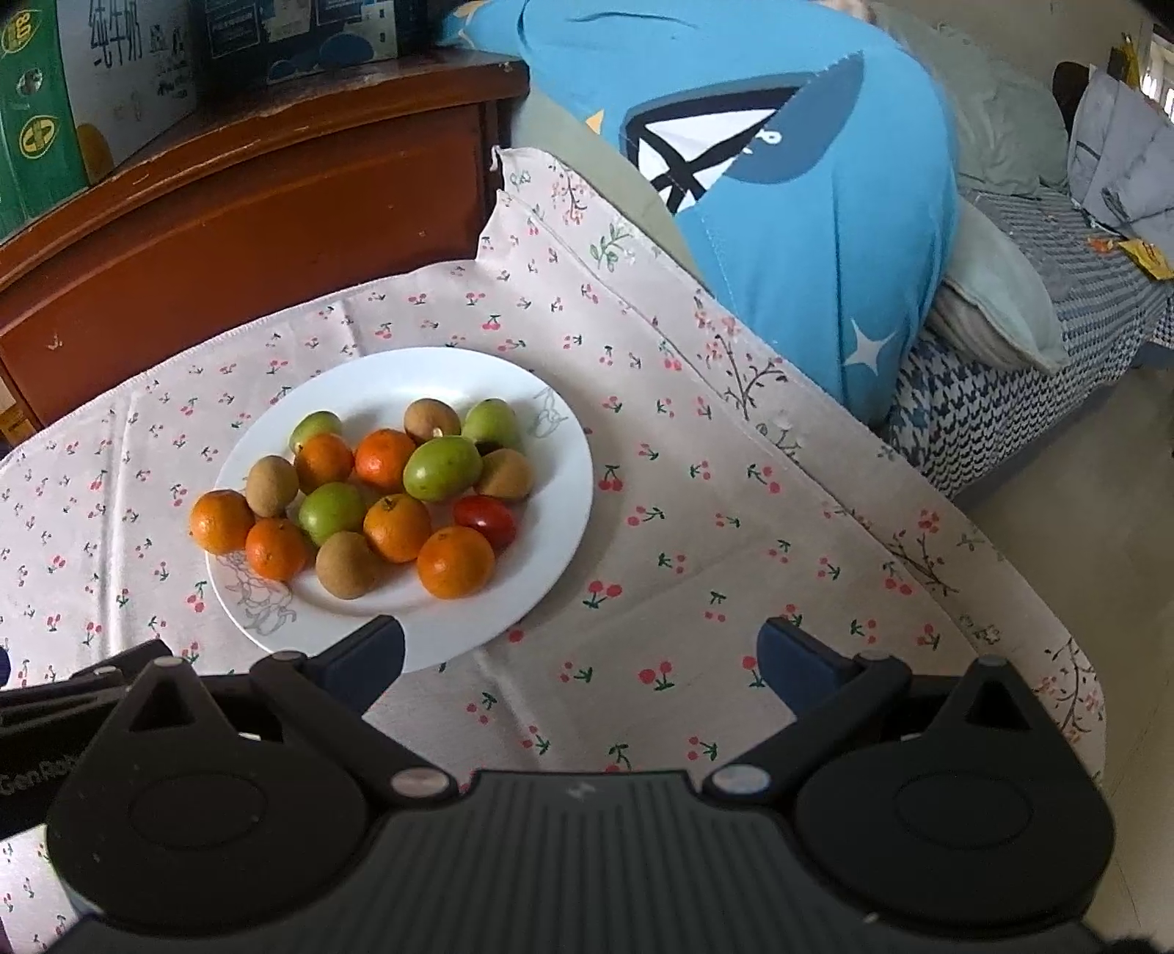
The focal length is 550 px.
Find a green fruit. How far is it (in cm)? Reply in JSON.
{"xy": [442, 468], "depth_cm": 23.1}
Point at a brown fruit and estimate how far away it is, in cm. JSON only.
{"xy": [348, 571], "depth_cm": 21.6}
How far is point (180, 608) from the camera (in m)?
0.222
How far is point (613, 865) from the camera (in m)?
0.044
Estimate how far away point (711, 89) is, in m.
0.177
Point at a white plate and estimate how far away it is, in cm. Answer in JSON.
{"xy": [368, 392], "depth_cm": 30.8}
